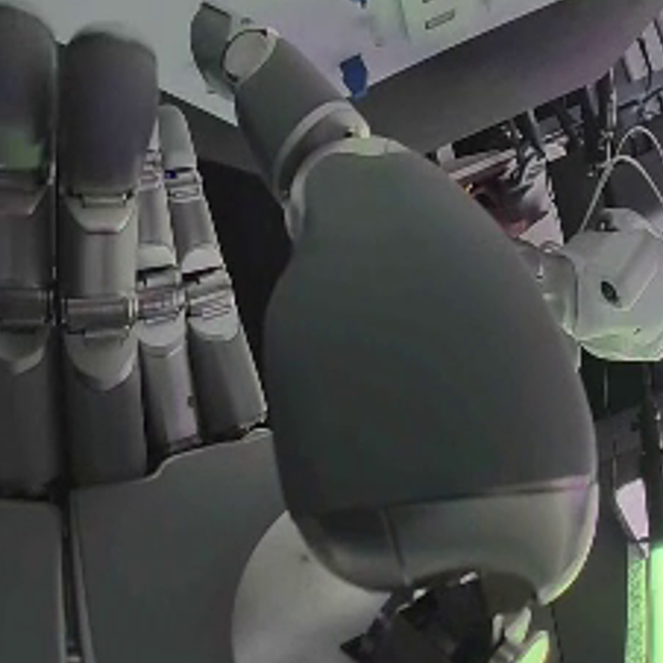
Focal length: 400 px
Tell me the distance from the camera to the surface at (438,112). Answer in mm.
~471 mm
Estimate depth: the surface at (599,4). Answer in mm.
~302 mm
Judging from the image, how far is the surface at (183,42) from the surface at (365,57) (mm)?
~149 mm
